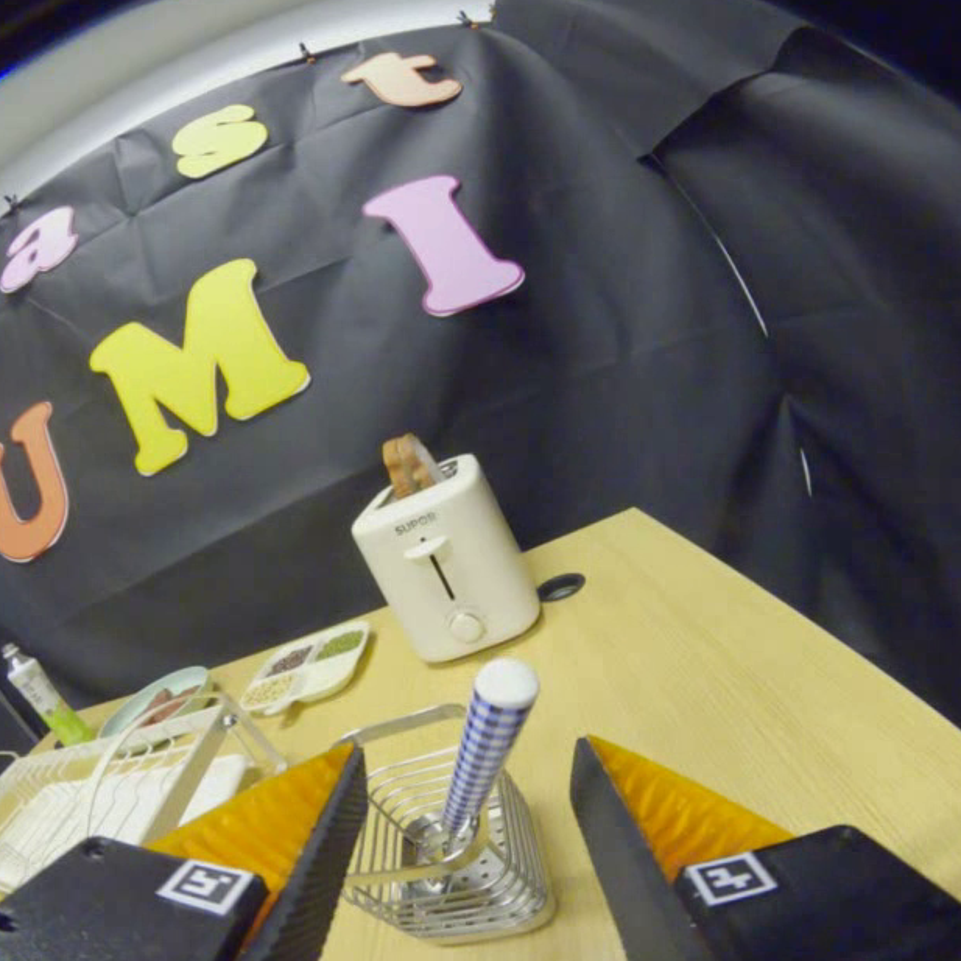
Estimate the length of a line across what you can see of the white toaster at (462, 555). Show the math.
Physical span ≈ 11.8 cm
Edge pixels: (383, 594), (509, 533)
Span in the image = sqrt((509 - 383)^2 + (594 - 533)^2) = 140 px
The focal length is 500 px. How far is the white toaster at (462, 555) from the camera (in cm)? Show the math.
Distance = focal length * physical span / span in the image = 500 * 11.8 / 140 = 42.1 cm
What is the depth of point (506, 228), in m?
0.60
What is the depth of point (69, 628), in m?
0.72
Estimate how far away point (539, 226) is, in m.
0.60
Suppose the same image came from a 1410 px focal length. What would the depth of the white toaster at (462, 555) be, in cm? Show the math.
Distance = focal length * physical span / span in the image = 1410 * 11.8 / 140 = 118.8 cm
